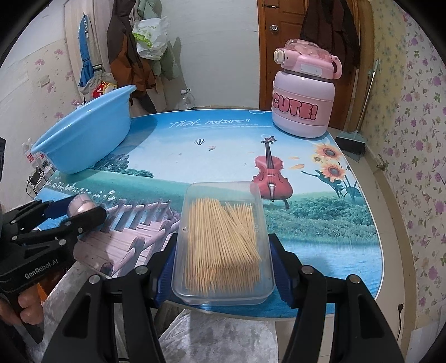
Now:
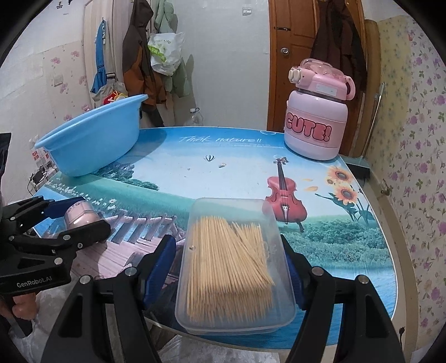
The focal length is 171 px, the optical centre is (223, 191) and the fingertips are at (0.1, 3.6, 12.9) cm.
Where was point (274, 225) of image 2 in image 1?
[259, 203]
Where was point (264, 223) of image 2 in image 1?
[253, 202]
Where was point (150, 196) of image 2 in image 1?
[146, 184]
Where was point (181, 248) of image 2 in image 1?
[177, 230]
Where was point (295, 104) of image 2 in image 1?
[280, 84]
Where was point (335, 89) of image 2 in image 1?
[321, 68]
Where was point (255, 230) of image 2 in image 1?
[246, 209]
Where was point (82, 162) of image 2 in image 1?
[78, 159]
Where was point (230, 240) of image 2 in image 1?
[222, 220]
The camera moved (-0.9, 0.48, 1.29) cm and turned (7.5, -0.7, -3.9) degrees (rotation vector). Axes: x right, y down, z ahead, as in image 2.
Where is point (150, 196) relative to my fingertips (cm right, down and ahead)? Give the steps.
In image 1: (146, 184)
Lens distortion: small
Without the rotation = (146, 184) rotated by (-7.5, 0.7, 3.9) degrees = (148, 201)
Disparity in y = 201 - 196 = 5 px, too small to triangulate
Depth ≈ 18.2 cm
Right of the camera ≈ -8.2 cm
Down from the camera ≈ 0.6 cm
Offset = (right, down, depth) - fingertips = (-8.2, 0.6, 18.2) - (0.1, 3.6, 12.9) = (-8.3, -3.0, 5.3) cm
If I closed now, would that point be between the fingertips? no
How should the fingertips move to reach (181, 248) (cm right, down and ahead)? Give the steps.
In image 1: (177, 230)
Lens distortion: small
Without the rotation = (177, 230) rotated by (-7.5, 0.7, 3.9) degrees = (174, 251)
Disparity in x = 174 - 181 = -7 px, too small to triangulate
Depth ≈ 13.0 cm
Right of the camera ≈ -3.4 cm
Down from the camera ≈ 4.6 cm
Offset = (right, down, depth) - fingertips = (-3.4, 4.6, 13.0) - (0.1, 3.6, 12.9) = (-3.5, 1.0, 0.1) cm
If I closed now, would that point be between the fingertips? maybe
